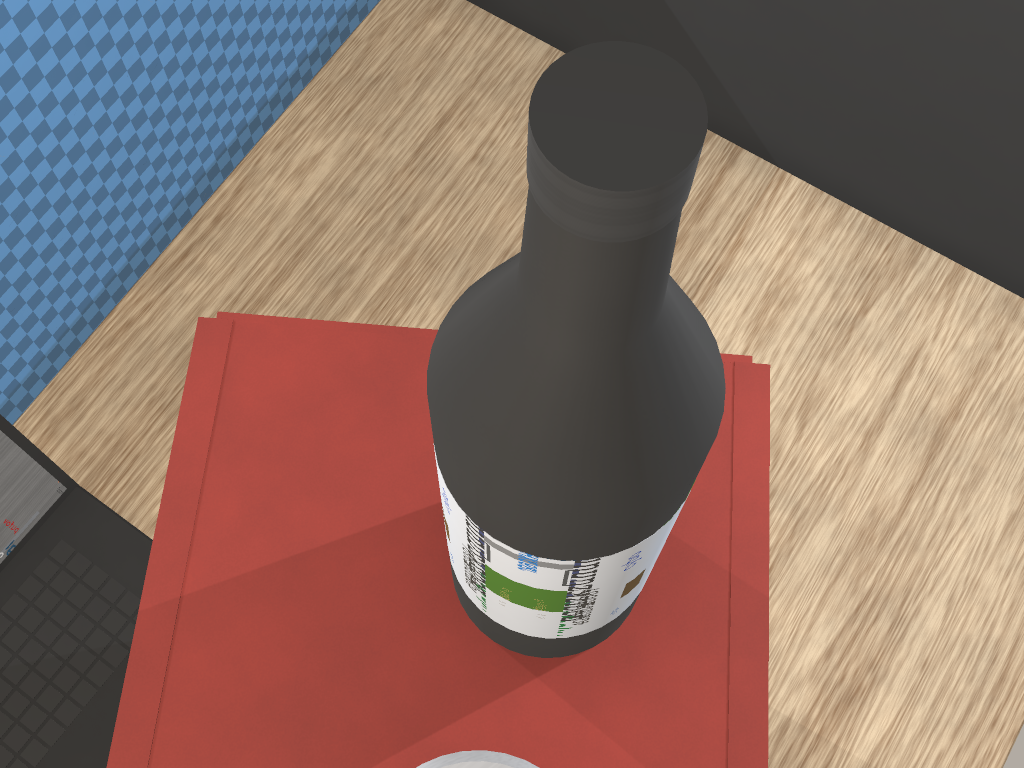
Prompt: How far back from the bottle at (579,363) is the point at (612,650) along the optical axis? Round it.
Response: 21 cm

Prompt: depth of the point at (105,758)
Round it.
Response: 97 cm

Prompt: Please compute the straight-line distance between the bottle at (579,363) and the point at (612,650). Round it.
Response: 24 cm

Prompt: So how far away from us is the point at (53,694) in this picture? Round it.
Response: 99 cm

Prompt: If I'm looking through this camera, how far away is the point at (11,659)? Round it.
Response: 100 cm

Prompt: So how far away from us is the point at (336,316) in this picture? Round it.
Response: 114 cm

